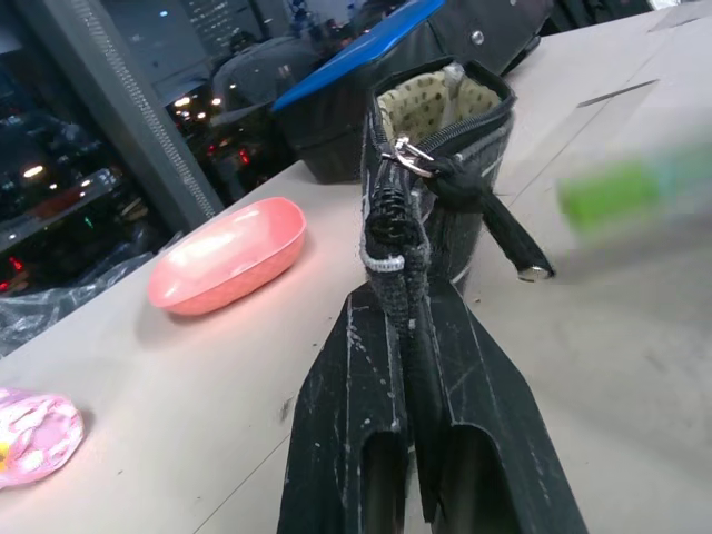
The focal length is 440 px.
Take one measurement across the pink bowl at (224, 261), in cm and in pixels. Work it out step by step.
Physical size ≈ 14.6 cm
Opposite edges: (149, 299), (305, 221)
Apparent size = sqrt((305 - 149)^2 + (299 - 221)^2) = 174 px
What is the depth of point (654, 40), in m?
0.48
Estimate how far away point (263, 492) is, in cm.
20.1
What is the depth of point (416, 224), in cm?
7.6
